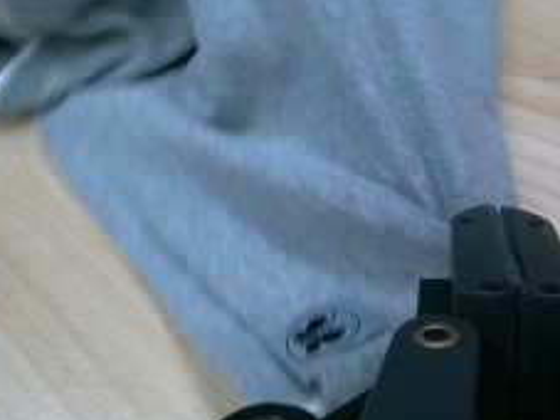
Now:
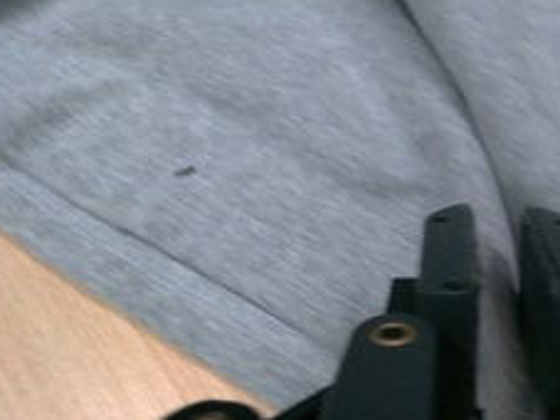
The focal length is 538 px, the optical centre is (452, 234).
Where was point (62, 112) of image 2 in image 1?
out of view
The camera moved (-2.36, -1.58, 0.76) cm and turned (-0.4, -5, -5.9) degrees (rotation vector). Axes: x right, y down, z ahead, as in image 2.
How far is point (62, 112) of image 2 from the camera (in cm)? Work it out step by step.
Match in image 1: out of view, so can't triangulate
Estimated depth: about 15.7 cm
